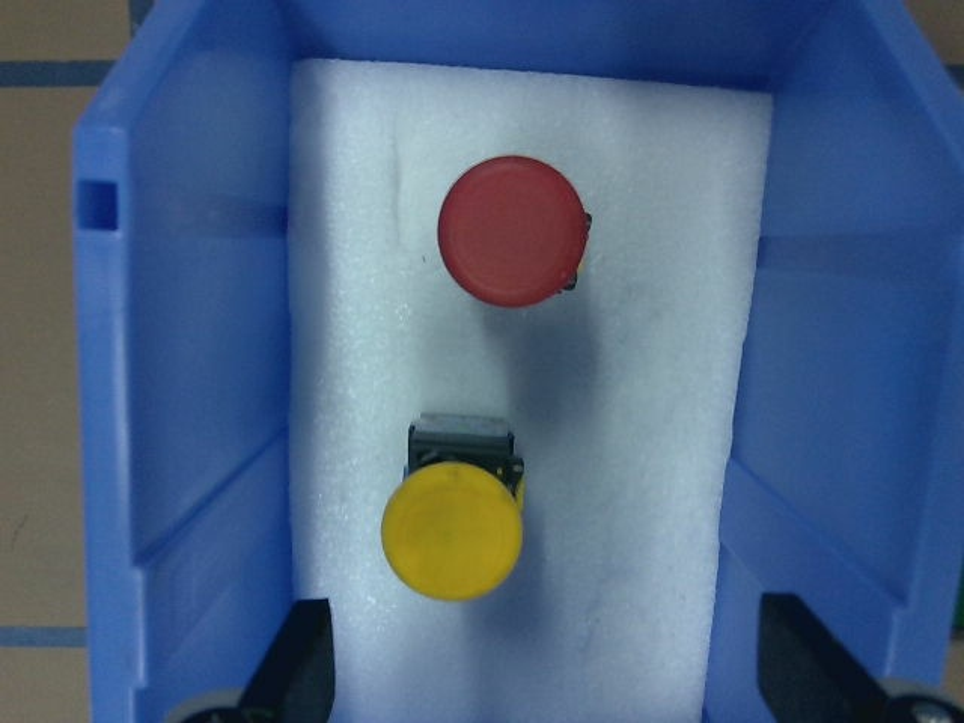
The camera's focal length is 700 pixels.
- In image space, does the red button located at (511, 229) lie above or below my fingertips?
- In the image, the red button located at (511, 229) is above the fingertips.
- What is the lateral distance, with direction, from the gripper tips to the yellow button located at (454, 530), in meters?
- For the yellow button located at (454, 530): 0.021 meters left.
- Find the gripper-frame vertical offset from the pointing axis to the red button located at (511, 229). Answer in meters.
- The TCP, moving up or down in gripper coordinates to center on the red button located at (511, 229), needs to go 0.089 meters up.
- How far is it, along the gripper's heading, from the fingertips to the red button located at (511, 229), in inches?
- 0.9 inches.
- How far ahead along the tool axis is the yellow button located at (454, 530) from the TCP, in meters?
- Around 0.036 meters forward.
